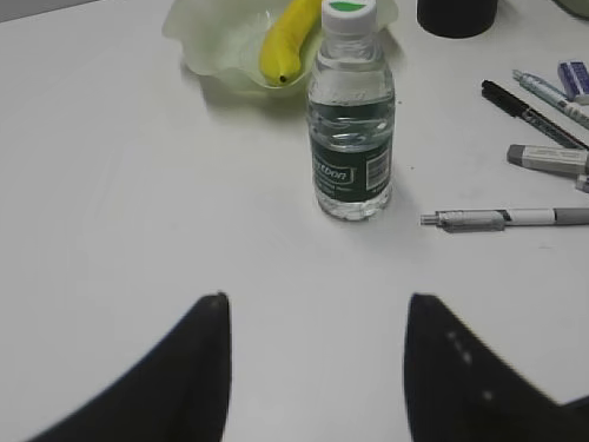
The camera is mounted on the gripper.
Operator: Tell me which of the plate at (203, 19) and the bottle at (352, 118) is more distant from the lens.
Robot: plate
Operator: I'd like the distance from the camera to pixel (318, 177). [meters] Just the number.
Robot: 0.408
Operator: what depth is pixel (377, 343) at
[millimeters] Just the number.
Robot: 373
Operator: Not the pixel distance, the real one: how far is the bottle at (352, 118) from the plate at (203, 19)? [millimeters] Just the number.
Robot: 278
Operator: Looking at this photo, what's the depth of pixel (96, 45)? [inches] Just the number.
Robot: 23.8
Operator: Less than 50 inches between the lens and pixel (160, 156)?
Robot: Yep
